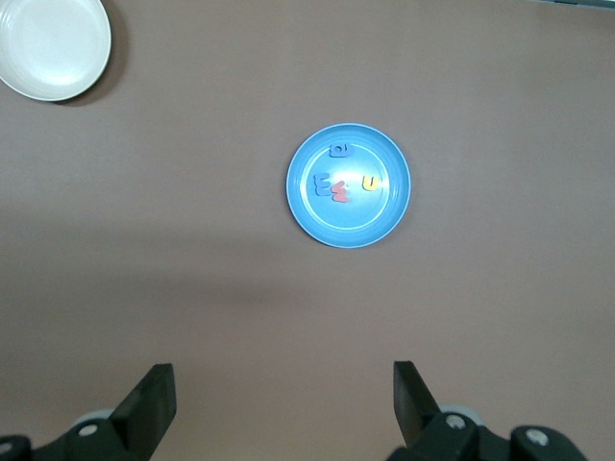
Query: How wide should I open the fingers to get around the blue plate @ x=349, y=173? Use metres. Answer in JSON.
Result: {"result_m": 0.196}
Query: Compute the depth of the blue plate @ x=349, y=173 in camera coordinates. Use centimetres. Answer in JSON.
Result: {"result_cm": 60.5}
